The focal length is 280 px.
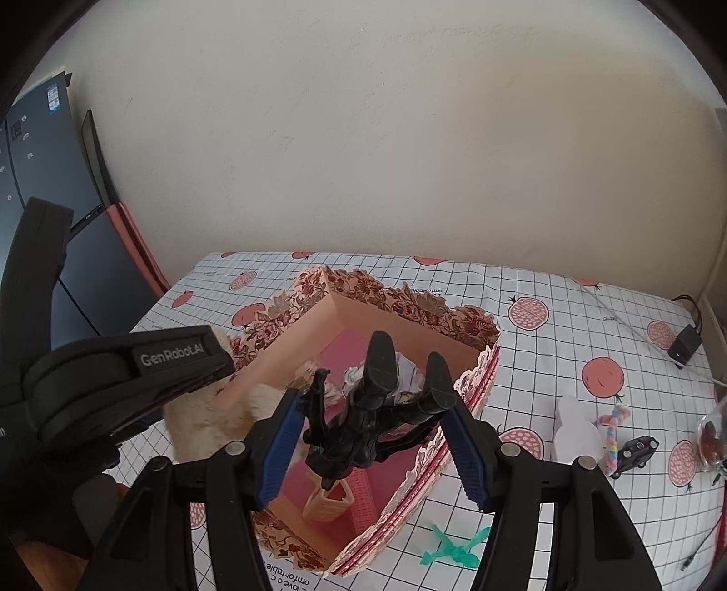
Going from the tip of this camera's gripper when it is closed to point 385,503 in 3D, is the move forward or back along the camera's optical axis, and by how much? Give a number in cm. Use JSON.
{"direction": "forward", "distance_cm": 9.2}

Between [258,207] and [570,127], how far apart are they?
70.8cm

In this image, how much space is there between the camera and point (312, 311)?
326mm

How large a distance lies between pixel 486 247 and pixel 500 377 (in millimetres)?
284

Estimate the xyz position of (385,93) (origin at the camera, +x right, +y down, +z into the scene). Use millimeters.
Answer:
(31, -383, 359)

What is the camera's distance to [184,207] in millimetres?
763

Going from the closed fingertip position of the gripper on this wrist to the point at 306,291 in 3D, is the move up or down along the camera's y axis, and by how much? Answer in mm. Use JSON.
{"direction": "up", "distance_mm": 68}

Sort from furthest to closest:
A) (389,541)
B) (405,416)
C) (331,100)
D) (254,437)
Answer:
(331,100), (389,541), (405,416), (254,437)

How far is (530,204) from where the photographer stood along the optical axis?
15.43 inches

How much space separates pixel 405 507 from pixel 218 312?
0.50 metres

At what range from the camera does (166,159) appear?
639 millimetres

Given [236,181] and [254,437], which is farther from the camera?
[236,181]

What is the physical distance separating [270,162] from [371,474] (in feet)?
2.07

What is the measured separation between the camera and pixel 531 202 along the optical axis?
38.9cm

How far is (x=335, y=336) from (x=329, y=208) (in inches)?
13.35

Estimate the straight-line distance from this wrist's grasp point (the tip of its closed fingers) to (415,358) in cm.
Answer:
20.1

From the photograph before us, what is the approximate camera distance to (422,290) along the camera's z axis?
436mm

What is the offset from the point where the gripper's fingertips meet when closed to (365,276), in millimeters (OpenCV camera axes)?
(-3, -82, 167)

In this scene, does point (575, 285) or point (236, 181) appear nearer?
point (575, 285)

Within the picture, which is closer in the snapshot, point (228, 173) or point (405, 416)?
point (405, 416)

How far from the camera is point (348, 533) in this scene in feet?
0.66

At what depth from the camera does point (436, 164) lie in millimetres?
420

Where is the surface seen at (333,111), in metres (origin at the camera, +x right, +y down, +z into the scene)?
(-0.064, -0.388, 0.413)

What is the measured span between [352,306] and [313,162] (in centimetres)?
36.1

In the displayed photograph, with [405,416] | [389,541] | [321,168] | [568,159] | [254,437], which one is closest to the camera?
[254,437]

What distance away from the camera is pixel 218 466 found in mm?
63

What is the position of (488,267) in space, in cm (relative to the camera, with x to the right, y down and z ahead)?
(21.0, -8.9, 44.5)
